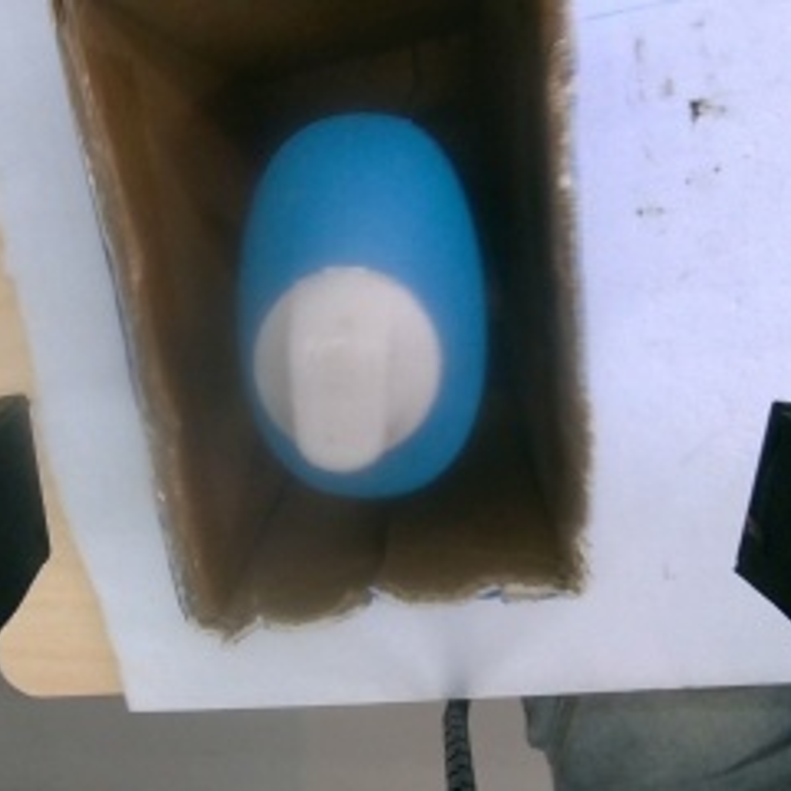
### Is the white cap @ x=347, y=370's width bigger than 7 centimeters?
Nope

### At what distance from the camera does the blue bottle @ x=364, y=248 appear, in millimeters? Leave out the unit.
131

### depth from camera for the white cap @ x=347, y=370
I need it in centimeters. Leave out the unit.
11.5

